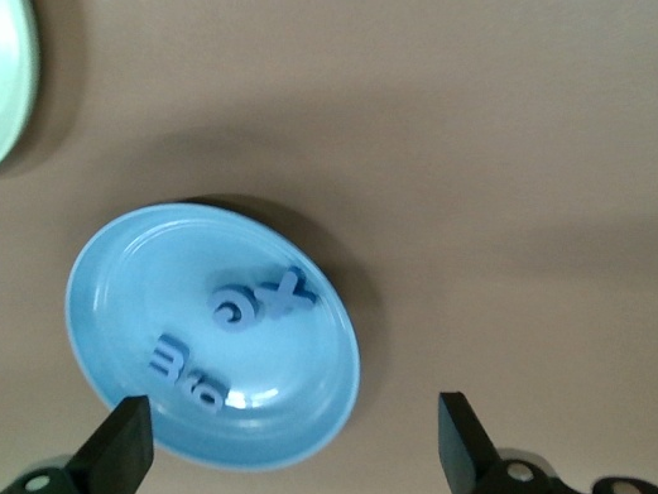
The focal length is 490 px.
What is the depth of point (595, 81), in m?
0.222
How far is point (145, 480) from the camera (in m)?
0.389
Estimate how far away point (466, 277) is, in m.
0.269
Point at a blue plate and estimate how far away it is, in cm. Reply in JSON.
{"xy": [197, 310], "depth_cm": 30.8}
